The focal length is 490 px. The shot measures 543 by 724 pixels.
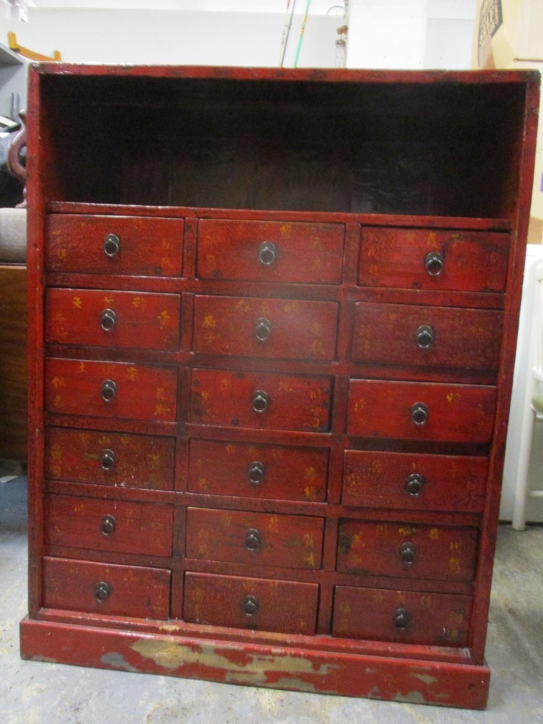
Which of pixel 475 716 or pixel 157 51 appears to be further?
pixel 157 51

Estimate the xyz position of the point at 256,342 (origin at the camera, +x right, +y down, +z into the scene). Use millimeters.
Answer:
(-31, -42, 1034)

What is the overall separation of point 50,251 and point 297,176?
0.72 meters

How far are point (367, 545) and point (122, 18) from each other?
423cm

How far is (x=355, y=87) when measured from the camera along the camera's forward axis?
1.00 m

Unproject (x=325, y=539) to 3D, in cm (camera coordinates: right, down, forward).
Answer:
(12, 39, 108)

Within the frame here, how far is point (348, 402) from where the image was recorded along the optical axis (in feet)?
3.40

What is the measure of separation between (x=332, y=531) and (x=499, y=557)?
95 centimetres

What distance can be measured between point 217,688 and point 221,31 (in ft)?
13.6

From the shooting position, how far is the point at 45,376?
109cm

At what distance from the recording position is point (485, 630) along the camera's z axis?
40.4 inches

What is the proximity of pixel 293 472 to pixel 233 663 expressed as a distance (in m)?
0.45

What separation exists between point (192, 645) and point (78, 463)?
1.57 ft

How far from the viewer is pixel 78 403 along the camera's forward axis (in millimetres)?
1090

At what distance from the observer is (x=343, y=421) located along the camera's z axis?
1041mm

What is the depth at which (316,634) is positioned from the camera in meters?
1.10

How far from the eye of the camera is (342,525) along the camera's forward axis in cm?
107

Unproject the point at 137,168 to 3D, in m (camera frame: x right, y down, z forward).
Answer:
(-0.39, -0.57, 1.43)

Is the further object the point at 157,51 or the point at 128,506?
the point at 157,51

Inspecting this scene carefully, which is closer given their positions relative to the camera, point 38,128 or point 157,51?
point 38,128

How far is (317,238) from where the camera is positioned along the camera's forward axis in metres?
1.00
